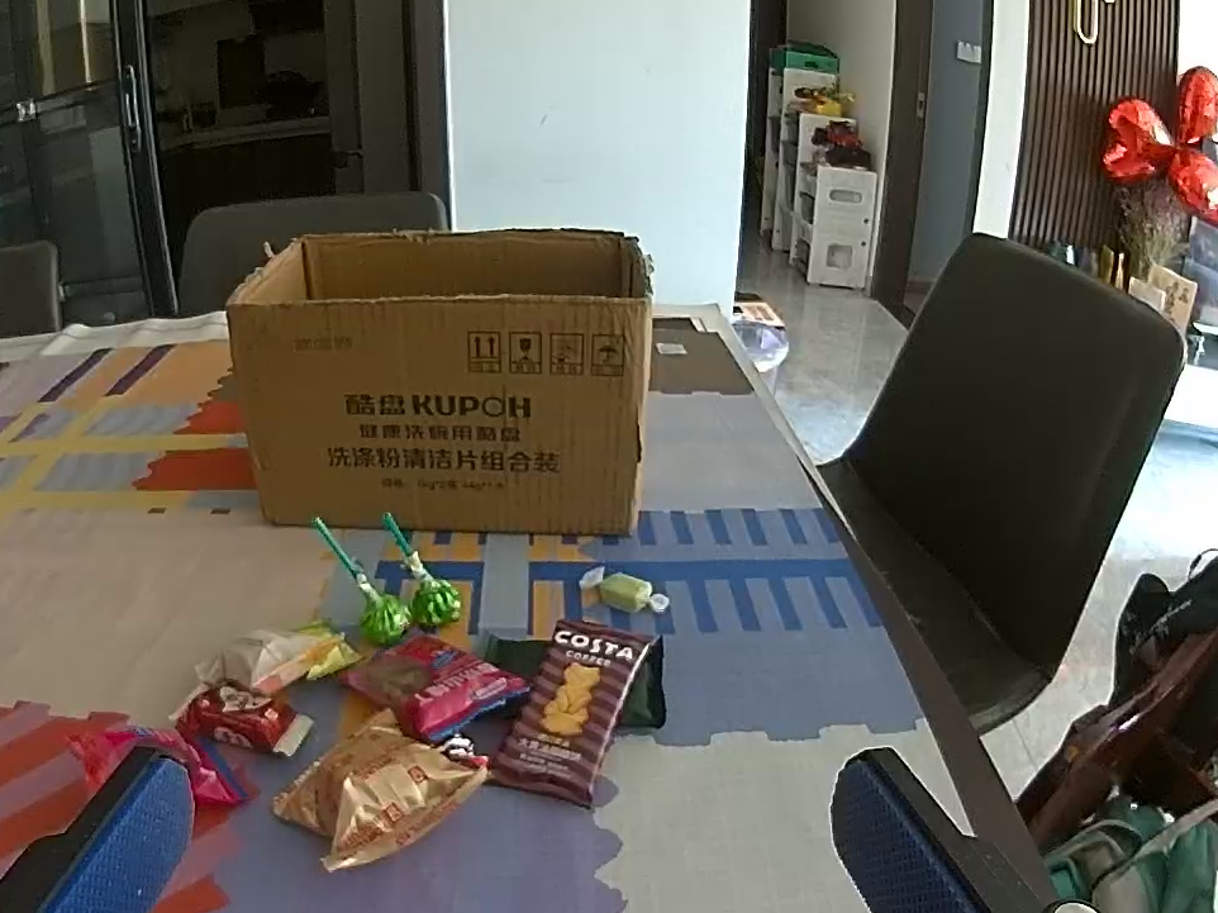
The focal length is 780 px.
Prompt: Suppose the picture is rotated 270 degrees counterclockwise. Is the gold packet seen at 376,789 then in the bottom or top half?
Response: top

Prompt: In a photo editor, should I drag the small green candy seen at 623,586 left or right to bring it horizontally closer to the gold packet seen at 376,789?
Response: left

